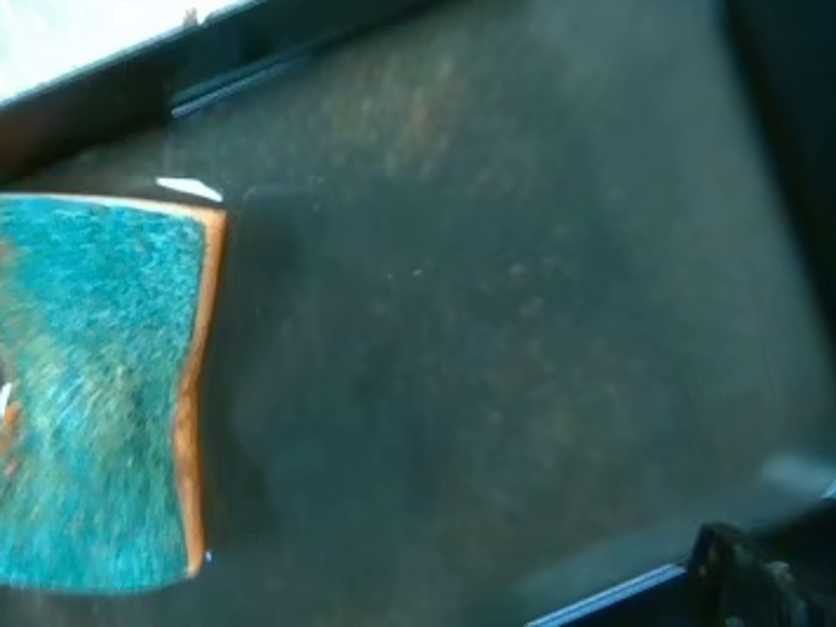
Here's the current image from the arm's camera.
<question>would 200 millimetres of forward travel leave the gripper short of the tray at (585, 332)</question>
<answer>No</answer>
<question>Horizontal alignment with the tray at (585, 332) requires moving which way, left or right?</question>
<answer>right</answer>
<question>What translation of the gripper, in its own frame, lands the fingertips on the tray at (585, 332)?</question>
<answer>Right by 77 millimetres, down by 30 millimetres, forward by 117 millimetres</answer>
